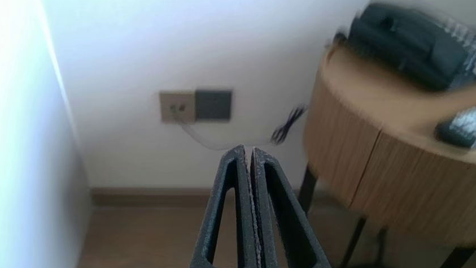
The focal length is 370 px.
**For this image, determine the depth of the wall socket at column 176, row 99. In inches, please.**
36.0 inches

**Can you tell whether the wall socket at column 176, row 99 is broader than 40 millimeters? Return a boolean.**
true

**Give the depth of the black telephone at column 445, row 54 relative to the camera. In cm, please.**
53.5 centimeters

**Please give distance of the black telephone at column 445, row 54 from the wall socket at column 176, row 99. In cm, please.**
57.9 centimeters

